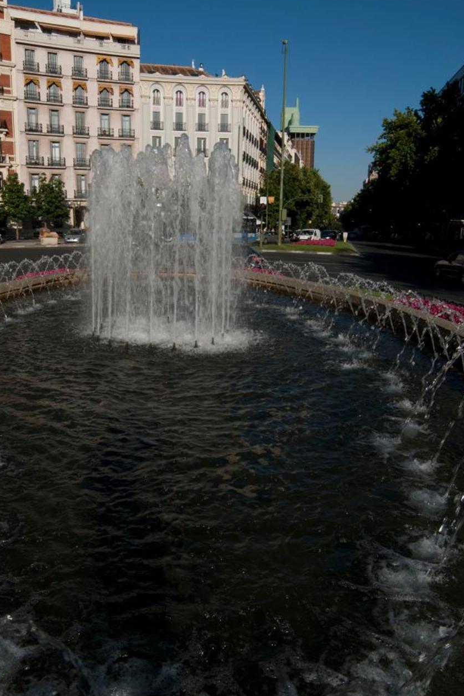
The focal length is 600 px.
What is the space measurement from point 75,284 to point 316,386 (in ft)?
45.2

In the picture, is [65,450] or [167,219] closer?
[65,450]

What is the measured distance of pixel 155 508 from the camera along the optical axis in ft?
17.1

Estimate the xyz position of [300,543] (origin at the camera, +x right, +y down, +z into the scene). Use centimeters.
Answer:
(53, 154, 477)

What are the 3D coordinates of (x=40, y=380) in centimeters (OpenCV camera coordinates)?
(-286, 49, 879)

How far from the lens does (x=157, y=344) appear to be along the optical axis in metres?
11.3

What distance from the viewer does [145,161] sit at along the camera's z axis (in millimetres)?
14023

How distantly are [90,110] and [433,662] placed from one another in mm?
63037

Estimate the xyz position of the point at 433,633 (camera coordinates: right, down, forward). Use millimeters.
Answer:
(1260, 1800, 3875)

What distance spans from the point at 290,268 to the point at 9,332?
15.3 meters

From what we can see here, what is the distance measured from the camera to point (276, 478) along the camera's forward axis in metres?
5.86

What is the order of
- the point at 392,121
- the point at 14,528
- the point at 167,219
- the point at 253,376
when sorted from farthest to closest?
1. the point at 392,121
2. the point at 167,219
3. the point at 253,376
4. the point at 14,528

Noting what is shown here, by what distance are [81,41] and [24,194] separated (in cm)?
1869

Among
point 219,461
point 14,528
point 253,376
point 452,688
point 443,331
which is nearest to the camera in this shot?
point 452,688

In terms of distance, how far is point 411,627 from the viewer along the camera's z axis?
393 cm

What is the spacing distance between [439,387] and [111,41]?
60.2 metres

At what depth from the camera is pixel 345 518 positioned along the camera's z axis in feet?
17.0

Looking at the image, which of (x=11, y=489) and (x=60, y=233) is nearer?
(x=11, y=489)

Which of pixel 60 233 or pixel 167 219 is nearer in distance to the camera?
pixel 167 219

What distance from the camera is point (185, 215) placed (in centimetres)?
1443

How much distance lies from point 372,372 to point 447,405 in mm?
1699

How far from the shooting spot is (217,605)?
13.2 ft

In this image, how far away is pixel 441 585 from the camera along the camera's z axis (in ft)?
14.4
